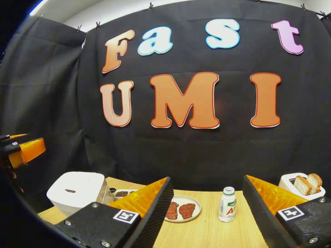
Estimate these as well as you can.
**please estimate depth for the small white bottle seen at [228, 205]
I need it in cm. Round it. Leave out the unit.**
37

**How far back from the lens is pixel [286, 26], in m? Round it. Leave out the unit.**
0.44

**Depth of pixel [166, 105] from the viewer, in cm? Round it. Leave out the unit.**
74

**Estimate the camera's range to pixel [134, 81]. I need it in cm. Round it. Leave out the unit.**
80

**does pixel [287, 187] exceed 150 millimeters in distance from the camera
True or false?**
True.

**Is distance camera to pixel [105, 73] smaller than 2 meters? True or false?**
True.

